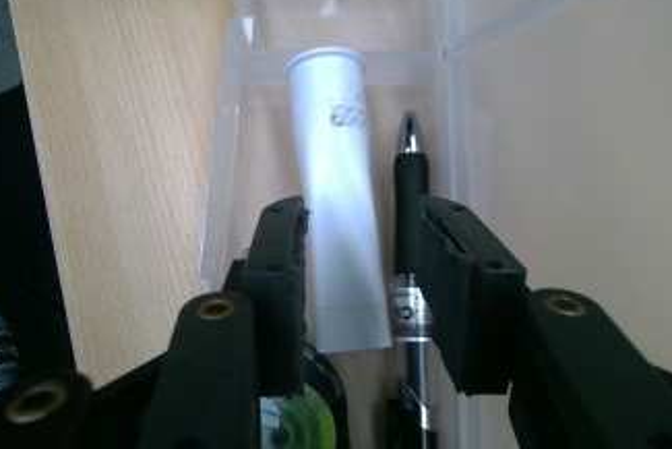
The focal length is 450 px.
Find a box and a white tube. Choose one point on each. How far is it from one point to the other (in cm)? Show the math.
Box: pixel (569, 61), depth ≈ 16.2 cm
White tube: pixel (325, 71), depth ≈ 13.5 cm
Gap across the image ≈ 9.0 cm
Depth gap = 16.2 − 13.5 = 2.7 cm
Total distance = √(gap across the image² + depth gap²) = √(9.0² + 2.7²) = 9.4 cm
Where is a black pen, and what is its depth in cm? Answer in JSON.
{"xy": [410, 309], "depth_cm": 13.2}
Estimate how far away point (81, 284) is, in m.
0.148
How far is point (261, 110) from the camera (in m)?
0.161
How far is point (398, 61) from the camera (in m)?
0.164
